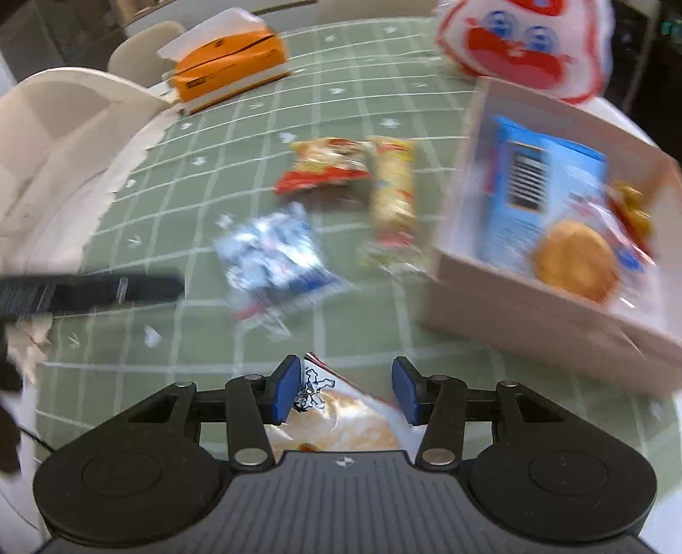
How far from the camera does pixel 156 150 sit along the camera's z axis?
0.32m

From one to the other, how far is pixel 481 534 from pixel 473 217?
20.9 cm

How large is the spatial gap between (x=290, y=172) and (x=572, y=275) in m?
0.21

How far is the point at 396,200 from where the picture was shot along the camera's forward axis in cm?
20.1

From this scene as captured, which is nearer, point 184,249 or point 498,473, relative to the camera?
point 498,473

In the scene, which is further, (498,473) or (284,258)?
(284,258)

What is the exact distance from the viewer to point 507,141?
17.9 centimetres

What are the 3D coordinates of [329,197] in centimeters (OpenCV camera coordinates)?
(-1.2, -7.0, 23.7)

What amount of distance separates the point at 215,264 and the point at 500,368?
202mm

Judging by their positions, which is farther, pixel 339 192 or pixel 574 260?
pixel 339 192

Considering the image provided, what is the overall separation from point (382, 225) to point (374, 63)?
0.31 metres

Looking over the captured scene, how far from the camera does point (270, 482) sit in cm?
4.7

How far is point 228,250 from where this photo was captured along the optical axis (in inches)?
8.34

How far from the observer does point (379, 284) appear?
0.20 metres

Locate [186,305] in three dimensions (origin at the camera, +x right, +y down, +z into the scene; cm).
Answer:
(-11.2, 1.2, 20.6)

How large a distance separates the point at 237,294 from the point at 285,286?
0.04 m

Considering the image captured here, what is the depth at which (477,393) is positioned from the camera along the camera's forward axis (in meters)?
0.09

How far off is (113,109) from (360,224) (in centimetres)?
45.5

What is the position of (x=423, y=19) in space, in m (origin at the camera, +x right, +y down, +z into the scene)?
(0.132, -0.454, 0.381)

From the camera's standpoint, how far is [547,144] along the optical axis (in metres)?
0.17

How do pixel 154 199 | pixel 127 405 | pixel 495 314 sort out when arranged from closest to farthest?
pixel 495 314 < pixel 127 405 < pixel 154 199

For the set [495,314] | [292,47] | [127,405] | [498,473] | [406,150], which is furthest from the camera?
[292,47]

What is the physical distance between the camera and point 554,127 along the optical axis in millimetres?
201
